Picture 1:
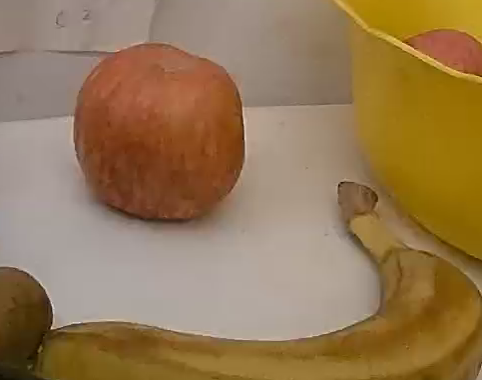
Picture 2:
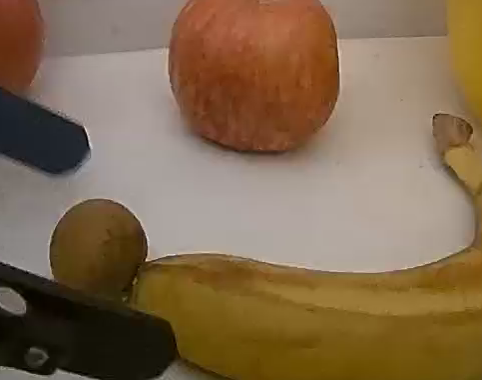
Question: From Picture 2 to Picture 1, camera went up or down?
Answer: Up

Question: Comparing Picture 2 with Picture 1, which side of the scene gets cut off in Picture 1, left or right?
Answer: Left

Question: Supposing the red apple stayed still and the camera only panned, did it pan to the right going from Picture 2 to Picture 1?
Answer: Yes

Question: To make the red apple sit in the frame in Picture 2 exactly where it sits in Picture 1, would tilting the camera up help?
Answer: Yes

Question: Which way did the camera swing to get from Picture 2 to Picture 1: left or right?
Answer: Right

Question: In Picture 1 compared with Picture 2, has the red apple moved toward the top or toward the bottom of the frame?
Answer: Toward the bottom

